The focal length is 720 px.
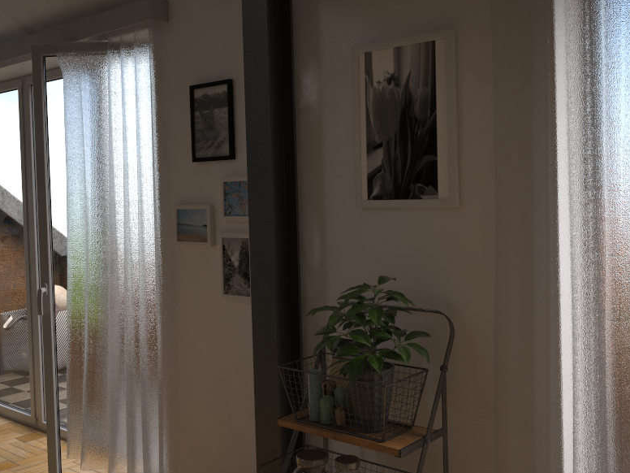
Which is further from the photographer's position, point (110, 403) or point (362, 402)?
point (110, 403)

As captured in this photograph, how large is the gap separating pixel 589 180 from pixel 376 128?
0.78 meters

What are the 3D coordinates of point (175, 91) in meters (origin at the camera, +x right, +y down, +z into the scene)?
(-0.63, -0.65, 3.24)

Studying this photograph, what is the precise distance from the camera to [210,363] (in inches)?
126

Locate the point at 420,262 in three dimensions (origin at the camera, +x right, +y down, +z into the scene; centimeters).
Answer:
(36, 9, 244)

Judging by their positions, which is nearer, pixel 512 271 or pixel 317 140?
pixel 512 271

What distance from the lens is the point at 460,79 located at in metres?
2.29

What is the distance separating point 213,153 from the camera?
308 cm

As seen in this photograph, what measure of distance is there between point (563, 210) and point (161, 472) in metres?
2.23

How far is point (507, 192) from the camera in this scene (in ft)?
7.05

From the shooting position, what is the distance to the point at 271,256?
267 centimetres

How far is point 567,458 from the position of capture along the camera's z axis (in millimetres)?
2134

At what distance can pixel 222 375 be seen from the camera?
3.16m

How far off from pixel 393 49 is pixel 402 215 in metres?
0.57

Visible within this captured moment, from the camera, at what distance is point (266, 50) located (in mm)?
2613

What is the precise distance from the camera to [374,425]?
2.24m

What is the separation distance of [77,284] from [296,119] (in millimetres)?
1564

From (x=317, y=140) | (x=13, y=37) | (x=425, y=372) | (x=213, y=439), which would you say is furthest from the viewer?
(x=13, y=37)

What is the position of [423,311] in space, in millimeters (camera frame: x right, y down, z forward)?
(365, 252, 2421)

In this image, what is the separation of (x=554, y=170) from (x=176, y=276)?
187cm

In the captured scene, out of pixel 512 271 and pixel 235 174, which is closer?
pixel 512 271

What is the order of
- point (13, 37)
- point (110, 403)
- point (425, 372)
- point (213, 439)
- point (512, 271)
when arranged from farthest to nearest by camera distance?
point (13, 37), point (110, 403), point (213, 439), point (425, 372), point (512, 271)

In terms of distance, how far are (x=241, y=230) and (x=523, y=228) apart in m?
1.27
